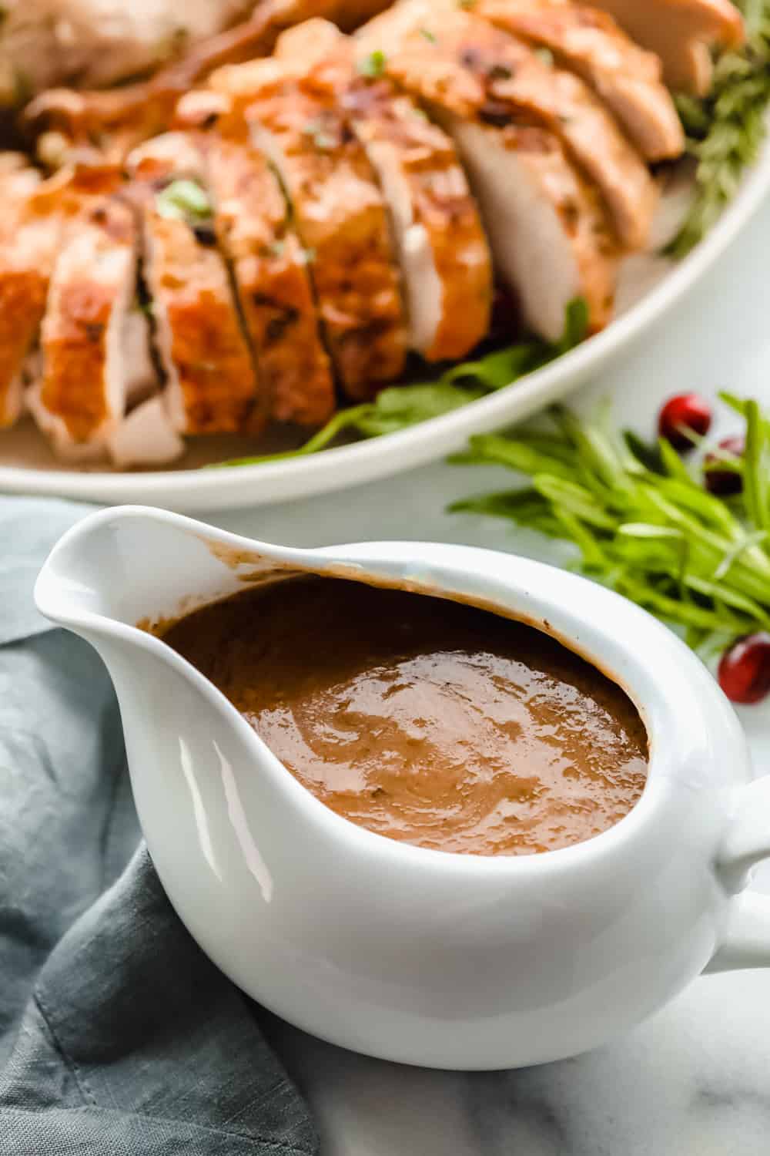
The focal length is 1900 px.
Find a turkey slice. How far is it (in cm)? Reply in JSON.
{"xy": [328, 214], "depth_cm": 50.6}
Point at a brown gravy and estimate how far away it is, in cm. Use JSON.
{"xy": [423, 714], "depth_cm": 36.0}
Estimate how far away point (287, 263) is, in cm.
50.3
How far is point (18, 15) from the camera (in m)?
0.590
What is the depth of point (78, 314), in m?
0.504
